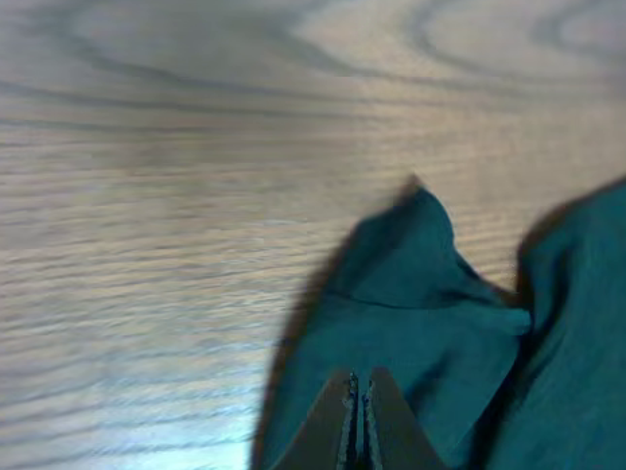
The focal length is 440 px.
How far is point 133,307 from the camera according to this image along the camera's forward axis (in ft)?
0.743

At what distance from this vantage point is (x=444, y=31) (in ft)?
0.913

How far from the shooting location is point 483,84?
0.923 feet

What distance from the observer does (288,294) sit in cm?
24.3

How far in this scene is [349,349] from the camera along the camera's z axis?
228mm

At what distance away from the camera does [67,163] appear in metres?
0.226

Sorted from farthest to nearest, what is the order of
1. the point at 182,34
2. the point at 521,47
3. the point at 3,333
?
the point at 521,47 > the point at 182,34 > the point at 3,333

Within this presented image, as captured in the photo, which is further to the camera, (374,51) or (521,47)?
(521,47)

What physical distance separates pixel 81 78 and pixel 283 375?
18.3 cm

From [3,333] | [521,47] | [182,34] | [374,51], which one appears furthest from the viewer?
[521,47]

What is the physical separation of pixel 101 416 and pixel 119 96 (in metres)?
0.159

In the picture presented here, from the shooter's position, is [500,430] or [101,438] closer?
[101,438]

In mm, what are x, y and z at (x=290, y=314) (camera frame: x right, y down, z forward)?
(-12, 44, 242)

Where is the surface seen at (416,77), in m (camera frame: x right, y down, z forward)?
(0.066, -0.100, 0.271)

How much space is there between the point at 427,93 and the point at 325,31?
0.073 meters

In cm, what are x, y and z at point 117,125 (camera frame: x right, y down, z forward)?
(-9.9, -5.6, 23.2)

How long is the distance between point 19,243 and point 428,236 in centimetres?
20.6

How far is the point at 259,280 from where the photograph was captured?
0.788 ft

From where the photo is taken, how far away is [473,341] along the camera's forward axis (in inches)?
9.70

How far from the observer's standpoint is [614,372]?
0.285 meters

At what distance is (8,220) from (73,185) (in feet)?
0.104

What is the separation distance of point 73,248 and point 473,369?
0.723 ft

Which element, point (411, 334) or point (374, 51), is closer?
point (411, 334)
